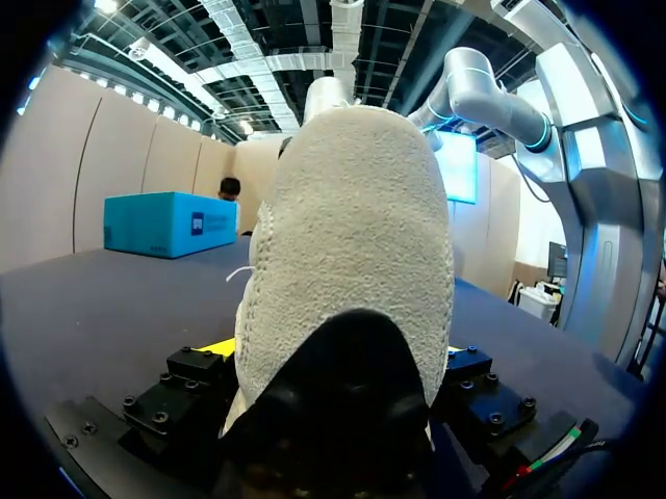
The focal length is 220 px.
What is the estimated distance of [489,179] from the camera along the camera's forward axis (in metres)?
2.026

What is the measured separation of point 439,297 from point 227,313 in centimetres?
20.0

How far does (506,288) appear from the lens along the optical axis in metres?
2.325

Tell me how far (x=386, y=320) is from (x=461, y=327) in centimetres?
21.1

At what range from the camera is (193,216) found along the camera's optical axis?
0.441m

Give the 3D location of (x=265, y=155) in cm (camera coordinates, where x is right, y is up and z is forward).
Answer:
(-79.1, 121.3, 241.1)

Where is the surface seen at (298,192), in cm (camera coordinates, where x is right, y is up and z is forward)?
(-0.9, 1.7, 5.7)

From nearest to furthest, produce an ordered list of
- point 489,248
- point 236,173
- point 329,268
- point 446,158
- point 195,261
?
point 329,268 < point 195,261 < point 446,158 < point 489,248 < point 236,173

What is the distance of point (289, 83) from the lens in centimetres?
342.4

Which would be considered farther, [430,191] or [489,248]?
[489,248]

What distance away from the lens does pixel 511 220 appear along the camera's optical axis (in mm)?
2181

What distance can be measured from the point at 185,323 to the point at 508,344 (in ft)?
1.013

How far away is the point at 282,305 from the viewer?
0.177 feet

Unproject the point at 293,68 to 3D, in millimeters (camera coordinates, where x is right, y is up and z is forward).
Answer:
(-551, 2802, 2380)

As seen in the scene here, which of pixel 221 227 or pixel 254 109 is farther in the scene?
pixel 254 109

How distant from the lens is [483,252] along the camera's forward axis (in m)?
2.131

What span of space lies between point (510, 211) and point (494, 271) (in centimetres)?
84.9

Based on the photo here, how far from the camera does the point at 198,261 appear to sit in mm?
386

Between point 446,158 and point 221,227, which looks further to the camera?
point 446,158

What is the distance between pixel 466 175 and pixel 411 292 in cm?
203.4

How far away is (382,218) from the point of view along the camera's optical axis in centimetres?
5.3

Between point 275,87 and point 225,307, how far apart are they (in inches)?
173.69

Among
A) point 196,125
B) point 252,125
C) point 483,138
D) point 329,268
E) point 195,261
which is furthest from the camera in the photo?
point 252,125
